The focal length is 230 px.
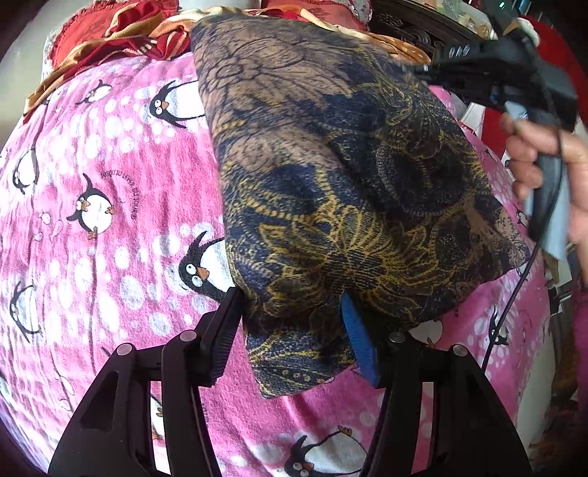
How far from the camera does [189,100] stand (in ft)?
0.446

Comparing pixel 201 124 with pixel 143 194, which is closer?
pixel 143 194

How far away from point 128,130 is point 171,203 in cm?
8.0

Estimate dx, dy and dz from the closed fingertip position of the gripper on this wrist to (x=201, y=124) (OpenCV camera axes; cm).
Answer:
(-6.4, -11.8, 0.8)

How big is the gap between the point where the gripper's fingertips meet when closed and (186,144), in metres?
0.122

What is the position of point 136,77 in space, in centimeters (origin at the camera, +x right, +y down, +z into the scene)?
(-14.7, -15.5, 13.4)

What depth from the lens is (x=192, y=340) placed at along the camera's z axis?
0.242 ft

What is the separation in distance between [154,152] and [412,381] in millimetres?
182

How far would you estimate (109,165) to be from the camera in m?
0.116

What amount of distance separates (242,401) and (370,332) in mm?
79

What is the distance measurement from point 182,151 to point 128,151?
0.144 ft

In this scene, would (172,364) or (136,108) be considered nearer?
(172,364)

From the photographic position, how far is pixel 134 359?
6.0 centimetres

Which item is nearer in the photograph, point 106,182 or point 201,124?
point 106,182

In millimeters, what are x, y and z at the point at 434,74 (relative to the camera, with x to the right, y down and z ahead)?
(143, -166, 145)

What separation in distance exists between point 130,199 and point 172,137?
0.172ft

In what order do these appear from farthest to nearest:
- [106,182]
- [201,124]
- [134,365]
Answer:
1. [201,124]
2. [106,182]
3. [134,365]

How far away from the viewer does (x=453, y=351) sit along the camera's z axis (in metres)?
0.060

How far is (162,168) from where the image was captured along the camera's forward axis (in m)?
0.123

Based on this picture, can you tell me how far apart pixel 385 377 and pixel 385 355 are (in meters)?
0.010

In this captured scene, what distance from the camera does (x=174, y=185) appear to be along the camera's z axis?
0.399 ft

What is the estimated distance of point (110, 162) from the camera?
0.382 feet

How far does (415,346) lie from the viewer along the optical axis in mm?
69

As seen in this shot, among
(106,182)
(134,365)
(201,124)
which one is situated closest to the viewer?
(134,365)

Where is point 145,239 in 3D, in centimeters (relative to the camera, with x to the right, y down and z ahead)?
(-8.2, -0.1, 10.9)
